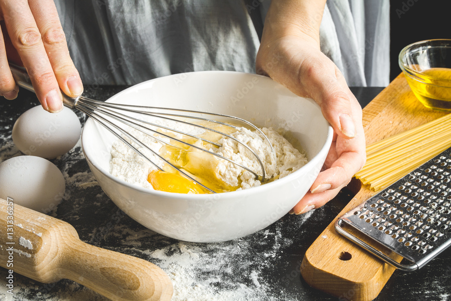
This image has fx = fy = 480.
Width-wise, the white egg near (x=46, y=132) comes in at 48 millimeters.
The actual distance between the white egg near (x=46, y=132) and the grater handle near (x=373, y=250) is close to 293 millimeters.
